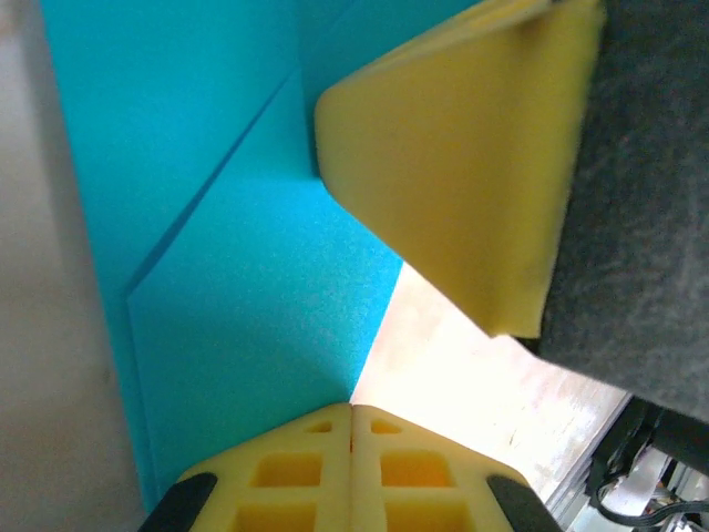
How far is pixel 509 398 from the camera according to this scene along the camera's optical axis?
0.507 ft

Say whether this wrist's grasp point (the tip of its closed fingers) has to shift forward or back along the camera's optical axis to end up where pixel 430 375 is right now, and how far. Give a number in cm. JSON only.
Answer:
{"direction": "forward", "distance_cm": 1.8}

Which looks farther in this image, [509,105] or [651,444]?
[651,444]

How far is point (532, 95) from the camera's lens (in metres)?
0.035

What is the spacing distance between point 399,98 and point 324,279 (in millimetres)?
35

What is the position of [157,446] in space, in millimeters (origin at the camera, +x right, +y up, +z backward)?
(-28, -26, -63)

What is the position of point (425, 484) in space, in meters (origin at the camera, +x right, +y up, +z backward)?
(0.013, -0.036, -0.073)

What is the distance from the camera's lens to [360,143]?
55 mm

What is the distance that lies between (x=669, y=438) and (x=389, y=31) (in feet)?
1.302

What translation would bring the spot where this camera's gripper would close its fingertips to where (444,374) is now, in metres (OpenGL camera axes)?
(0.025, 0.006, -0.023)

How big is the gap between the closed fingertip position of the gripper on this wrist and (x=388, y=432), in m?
0.016

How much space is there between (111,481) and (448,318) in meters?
0.077

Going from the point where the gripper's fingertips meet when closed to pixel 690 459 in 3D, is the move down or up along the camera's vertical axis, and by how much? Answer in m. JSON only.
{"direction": "down", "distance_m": 0.110}

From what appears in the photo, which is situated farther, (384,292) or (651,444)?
(651,444)

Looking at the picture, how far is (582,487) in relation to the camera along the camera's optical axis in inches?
12.42

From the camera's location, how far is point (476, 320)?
4.9cm

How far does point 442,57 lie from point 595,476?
0.358 meters

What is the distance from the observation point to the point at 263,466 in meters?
0.070

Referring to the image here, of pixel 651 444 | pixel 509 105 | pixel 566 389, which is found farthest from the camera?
pixel 651 444

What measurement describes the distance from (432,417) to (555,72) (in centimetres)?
10.4

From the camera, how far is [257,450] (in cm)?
7.2

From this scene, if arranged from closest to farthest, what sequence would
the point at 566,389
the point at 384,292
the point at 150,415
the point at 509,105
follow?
the point at 509,105 < the point at 150,415 < the point at 384,292 < the point at 566,389

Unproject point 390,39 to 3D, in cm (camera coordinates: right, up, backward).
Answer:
(0.7, 3.6, -6.7)

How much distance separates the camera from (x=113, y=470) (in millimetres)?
62

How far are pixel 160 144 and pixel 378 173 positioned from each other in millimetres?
26

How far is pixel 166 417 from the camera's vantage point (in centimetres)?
6.2
